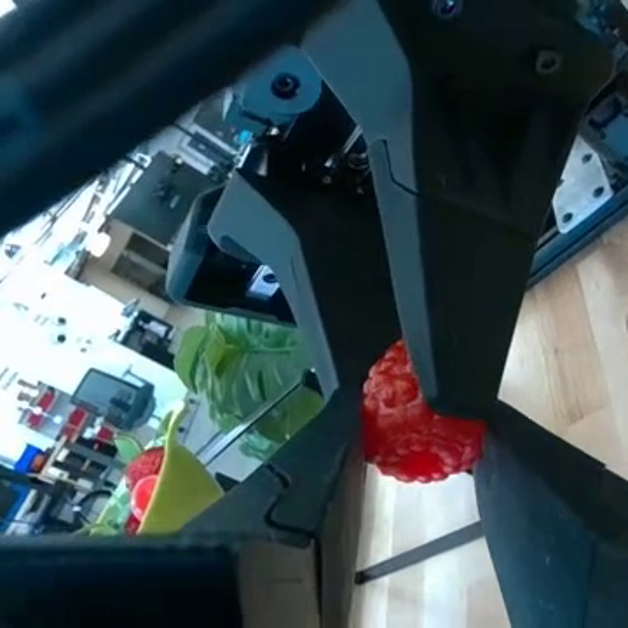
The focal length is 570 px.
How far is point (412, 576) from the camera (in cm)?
42.2
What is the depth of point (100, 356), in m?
4.847
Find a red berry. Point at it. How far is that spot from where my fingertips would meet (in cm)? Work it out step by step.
Where the fingertips would meet: pixel (418, 418), depth ≈ 11.0 cm
Red berry: pixel (421, 443), depth ≈ 9.0 cm
Ahead = object depth − fingertip depth = 9.0 − 11.0 = -2.0 cm
Right of the fingertips ≈ -0.1 cm
Down from the fingertips ≈ 0.1 cm
Distance = √(ahead² + right² + down²) = √((-2.0)² + (-0.1)² + 0.1²) = 2.0 cm
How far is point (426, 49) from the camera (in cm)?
9.9
